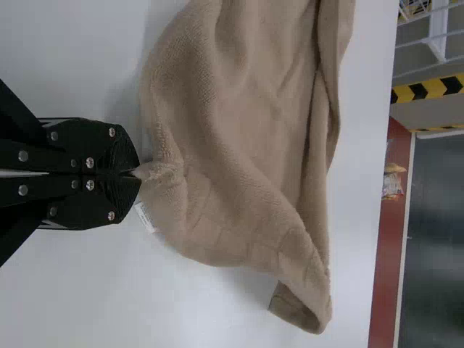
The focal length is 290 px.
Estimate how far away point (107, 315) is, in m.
0.21
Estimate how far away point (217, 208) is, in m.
0.24
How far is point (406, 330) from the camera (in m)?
2.69
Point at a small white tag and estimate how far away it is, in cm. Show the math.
Pixel: (141, 208)
Endpoints: (138, 203), (153, 232)
Span in pixels = sqrt((153 - 138)**2 + (232 - 203)**2) = 33 px
Real span ~ 2.6 cm
Distance = focal length * real span / span in pixels = 290 * 2.6 / 33 = 22.8 cm
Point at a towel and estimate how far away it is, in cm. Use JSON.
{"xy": [239, 83], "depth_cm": 26.3}
